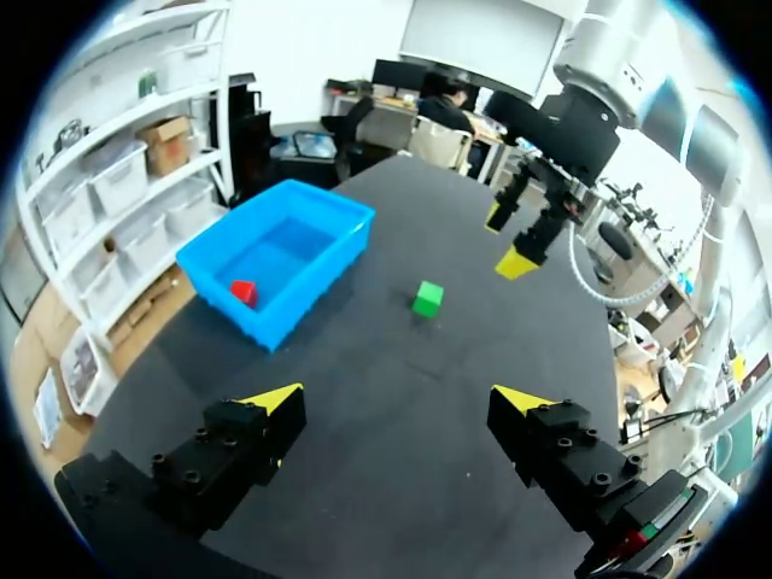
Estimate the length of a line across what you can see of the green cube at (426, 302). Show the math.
True span ~ 4.4 cm
Endpoints: (422, 316), (433, 284)
Apparent span = sqrt((433 - 422)**2 + (316 - 284)**2) = 34 px
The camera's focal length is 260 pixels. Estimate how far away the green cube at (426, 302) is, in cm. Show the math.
Depth = focal length * true span / apparent span = 260 * 4.4 / 34 = 33.6 cm
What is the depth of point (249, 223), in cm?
32.0
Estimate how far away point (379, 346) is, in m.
0.288
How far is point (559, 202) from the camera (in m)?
0.152
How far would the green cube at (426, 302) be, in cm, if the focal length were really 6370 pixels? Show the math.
Depth = focal length * true span / apparent span = 6370 * 4.4 / 34 = 824.4 cm
